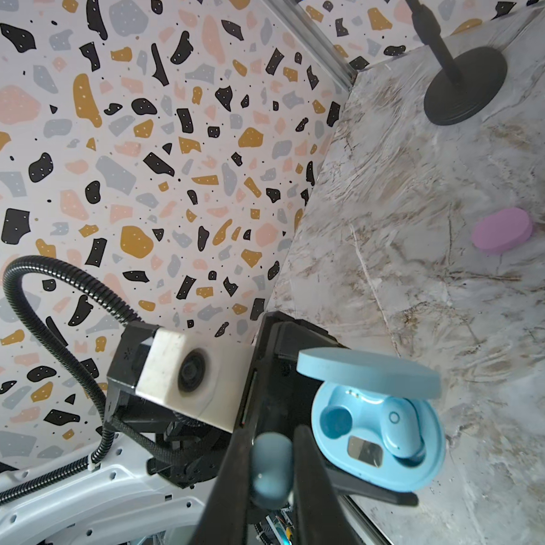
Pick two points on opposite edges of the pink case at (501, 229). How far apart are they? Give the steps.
Real size ≈ 4.4 cm
Edge pixels: (494, 213), (510, 249)
Apparent size = √((510 - 494)² + (249 - 213)²) = 39 px
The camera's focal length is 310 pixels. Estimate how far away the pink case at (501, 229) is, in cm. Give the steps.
Depth = focal length × real size / apparent size = 310 × 4.4 / 39 = 35.0 cm
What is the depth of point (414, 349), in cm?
42.0
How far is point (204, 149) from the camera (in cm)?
63.6
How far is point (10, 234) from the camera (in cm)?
50.7
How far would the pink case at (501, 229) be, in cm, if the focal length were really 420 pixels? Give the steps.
Depth = focal length × real size / apparent size = 420 × 4.4 / 39 = 47.4 cm
